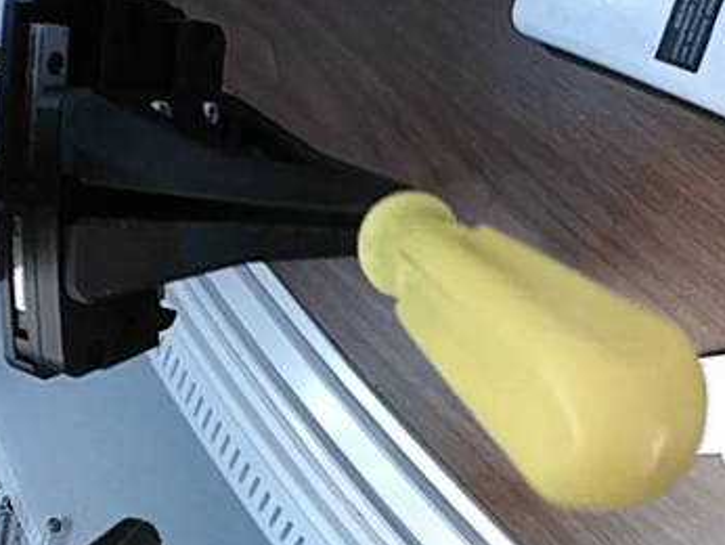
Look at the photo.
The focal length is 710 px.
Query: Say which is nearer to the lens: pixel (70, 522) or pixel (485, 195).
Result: The closer one is pixel (485, 195).
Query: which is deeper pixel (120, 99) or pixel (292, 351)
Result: My answer is pixel (292, 351).
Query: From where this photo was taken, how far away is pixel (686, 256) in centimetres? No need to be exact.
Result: About 23 centimetres from the camera.
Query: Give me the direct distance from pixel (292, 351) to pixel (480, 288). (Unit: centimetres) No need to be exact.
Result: It's about 31 centimetres.
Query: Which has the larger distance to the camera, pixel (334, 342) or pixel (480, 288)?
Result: It would be pixel (334, 342).
